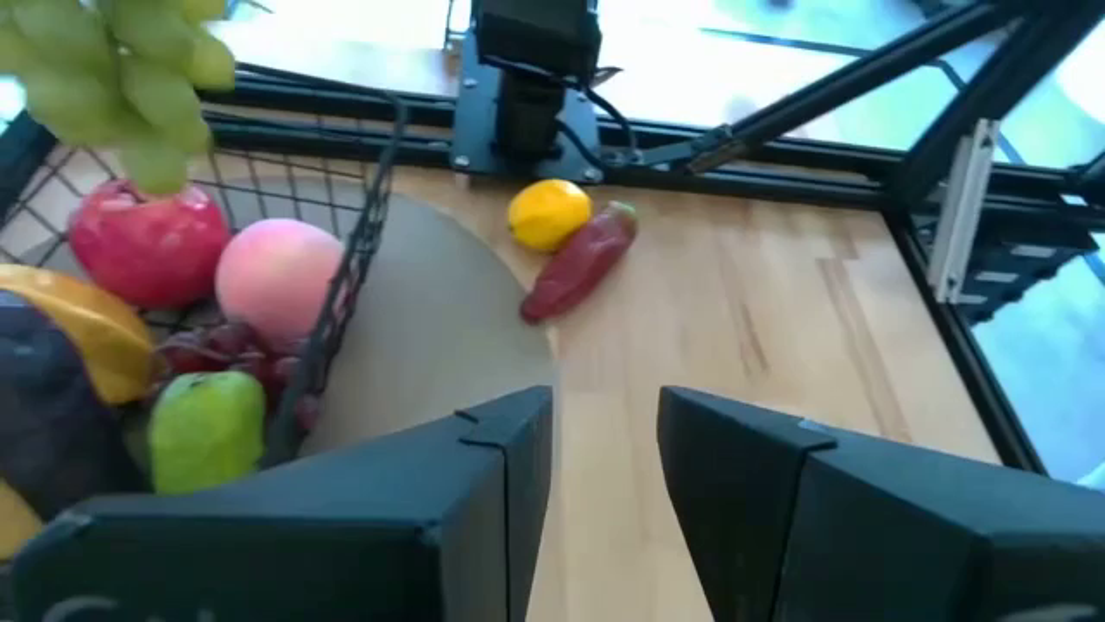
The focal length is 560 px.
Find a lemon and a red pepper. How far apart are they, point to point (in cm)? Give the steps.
Lemon: pixel (549, 206), depth ≈ 42.2 cm
Red pepper: pixel (596, 244), depth ≈ 42.2 cm
Difference across the image ≈ 4.5 cm
Depth difference = 42.2 − 42.2 = 0.0 cm
Total distance = √(difference across the image² + depth difference²) = √(4.5² + 0.0²) = 4.5 cm
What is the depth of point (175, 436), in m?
0.22
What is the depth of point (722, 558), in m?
0.08
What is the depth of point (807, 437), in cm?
6.7
